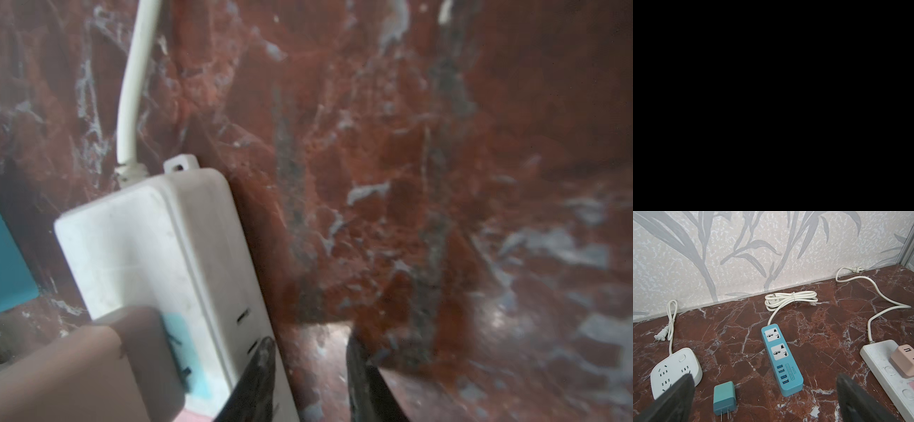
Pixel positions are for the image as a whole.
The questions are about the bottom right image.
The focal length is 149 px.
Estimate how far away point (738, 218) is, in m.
0.443
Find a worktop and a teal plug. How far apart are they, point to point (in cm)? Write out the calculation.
Worktop: pixel (749, 326), depth ≈ 45.9 cm
Teal plug: pixel (725, 397), depth ≈ 29.8 cm
Offset across the image ≈ 10.8 cm
Depth offset = 45.9 − 29.8 = 16.1 cm
Total distance = √(offset across the image² + depth offset²) = √(10.8² + 16.1²) = 19.4 cm
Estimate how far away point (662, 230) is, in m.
0.418
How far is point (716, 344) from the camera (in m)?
0.422
